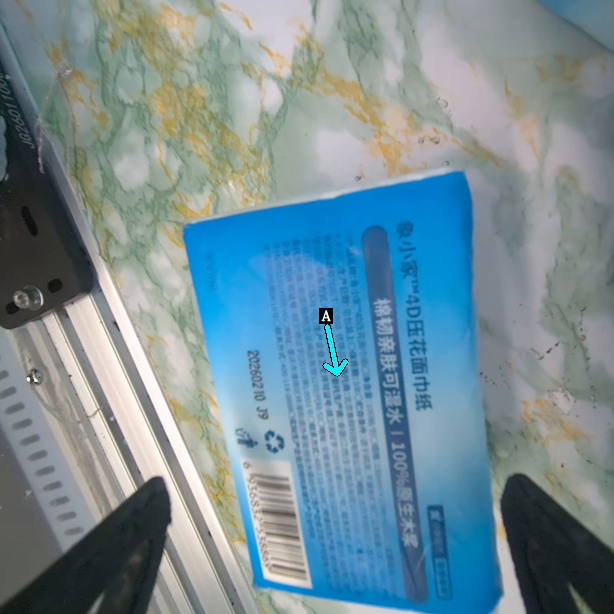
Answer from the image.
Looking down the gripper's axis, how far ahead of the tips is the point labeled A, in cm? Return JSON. {"answer_cm": 3.0}
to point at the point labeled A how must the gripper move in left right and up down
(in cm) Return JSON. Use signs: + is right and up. {"right_cm": 0.3, "up_cm": 1.6}
